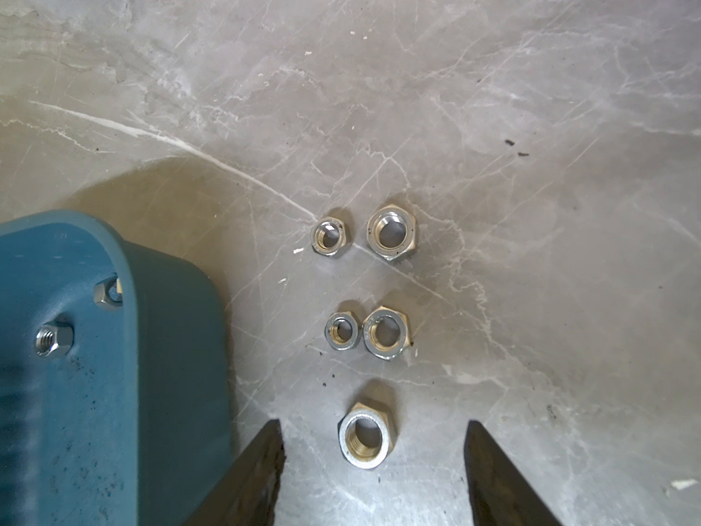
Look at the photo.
[request] To get my fingers lined up with the small nut near (384, 352), which way and how far do I move sideways? No need to be exact.
[reply] 7 mm right.
[request] how much further forward from the jaw tips to the small nut near (384, 352)
No need to be exact.
[reply] Roughly 50 mm.
[request] What is the remaining forward travel for the fingers to reach the hex nut near (337, 340)? No need to be exact.
[reply] Roughly 61 mm.
[request] Would the gripper have to move left or right to meet the hex nut near (337, 340)?
[reply] Left.
